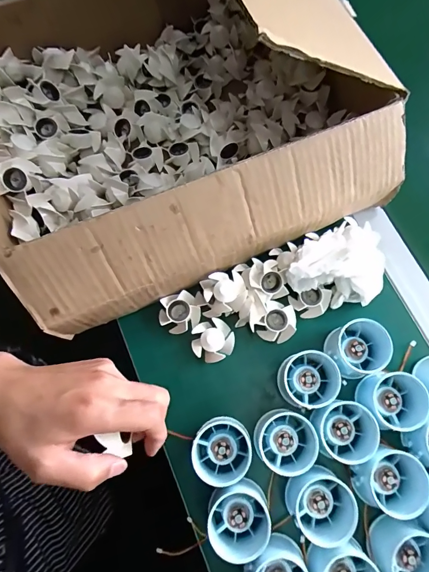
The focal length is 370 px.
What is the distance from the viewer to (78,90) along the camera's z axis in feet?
1.500

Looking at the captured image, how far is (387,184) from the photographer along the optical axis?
0.380 metres

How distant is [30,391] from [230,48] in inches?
17.45

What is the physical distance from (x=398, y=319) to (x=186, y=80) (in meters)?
0.394

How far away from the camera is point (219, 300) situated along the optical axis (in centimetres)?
37.9

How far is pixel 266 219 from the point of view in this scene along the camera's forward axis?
0.363 metres

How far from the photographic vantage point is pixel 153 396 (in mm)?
312

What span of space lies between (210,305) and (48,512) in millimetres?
319

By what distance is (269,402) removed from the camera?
376 mm

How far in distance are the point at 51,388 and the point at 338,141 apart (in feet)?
1.060

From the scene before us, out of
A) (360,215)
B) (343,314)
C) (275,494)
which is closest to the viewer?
(275,494)

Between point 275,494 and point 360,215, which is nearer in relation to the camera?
point 275,494

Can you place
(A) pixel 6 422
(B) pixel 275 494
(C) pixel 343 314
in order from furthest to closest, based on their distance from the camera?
(C) pixel 343 314 → (B) pixel 275 494 → (A) pixel 6 422

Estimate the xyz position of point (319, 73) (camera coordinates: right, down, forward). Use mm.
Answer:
(124, -247, 421)

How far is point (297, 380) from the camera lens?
36.5 cm

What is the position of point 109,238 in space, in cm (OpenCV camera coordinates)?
(-8.8, -4.1, 32.7)

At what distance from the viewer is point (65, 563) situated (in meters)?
0.454

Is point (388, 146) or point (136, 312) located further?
point (136, 312)

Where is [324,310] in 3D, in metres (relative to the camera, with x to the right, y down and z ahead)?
(0.123, 0.027, 0.399)

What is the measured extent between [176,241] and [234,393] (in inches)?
6.67

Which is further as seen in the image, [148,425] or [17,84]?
[17,84]

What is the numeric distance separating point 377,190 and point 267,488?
32.1 centimetres

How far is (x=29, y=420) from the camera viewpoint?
28.2cm
